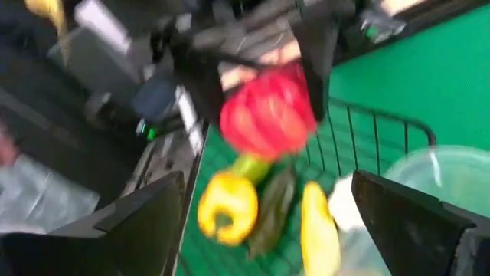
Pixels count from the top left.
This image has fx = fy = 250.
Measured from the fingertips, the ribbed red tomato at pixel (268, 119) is seven centimetres away.
